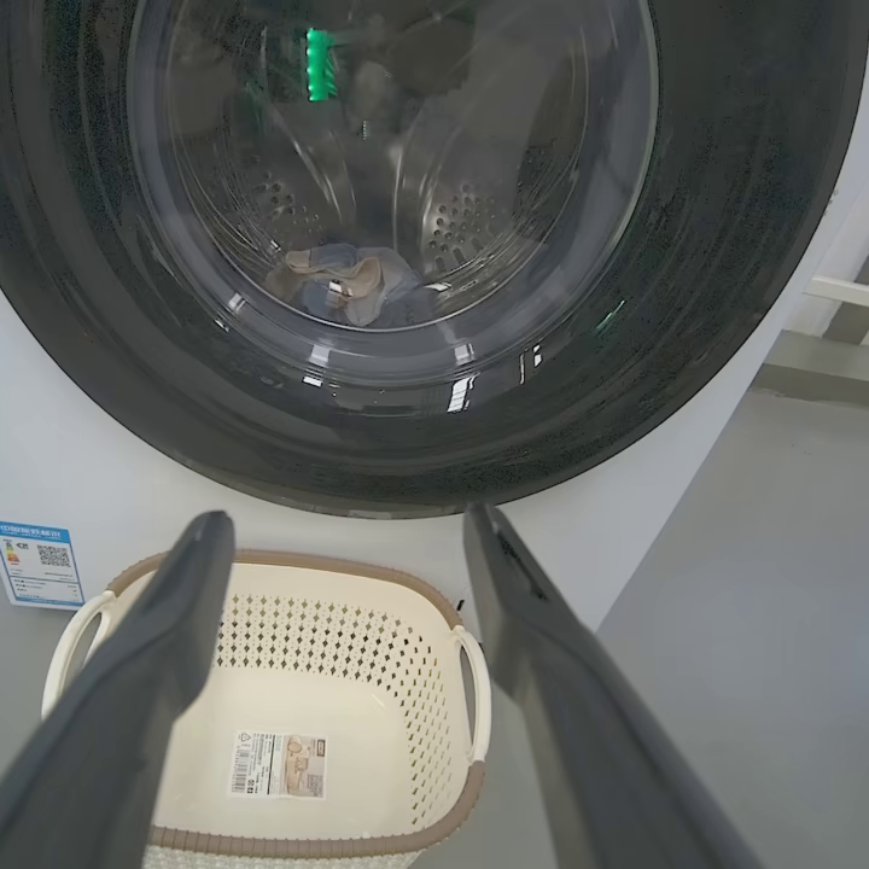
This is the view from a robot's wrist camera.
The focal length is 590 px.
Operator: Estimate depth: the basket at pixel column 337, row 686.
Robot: 54.1 cm
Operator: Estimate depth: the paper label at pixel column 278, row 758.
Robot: 48.1 cm
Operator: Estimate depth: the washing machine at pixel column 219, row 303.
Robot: 38.5 cm
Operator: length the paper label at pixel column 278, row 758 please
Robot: 7.5 cm
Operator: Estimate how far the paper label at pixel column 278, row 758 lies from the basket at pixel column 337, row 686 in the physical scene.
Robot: 8.3 cm
